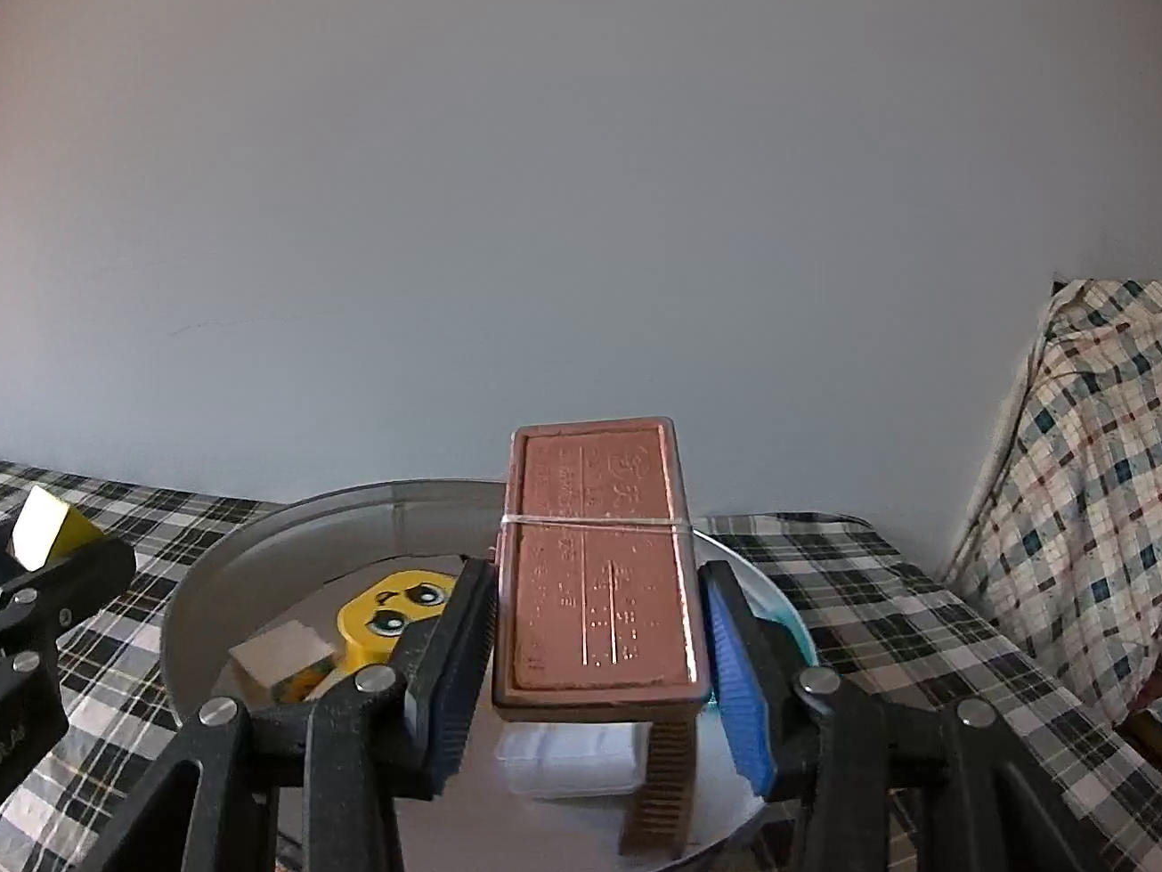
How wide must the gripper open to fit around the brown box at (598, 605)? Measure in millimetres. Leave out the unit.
41
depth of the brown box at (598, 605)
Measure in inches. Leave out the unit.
4.2
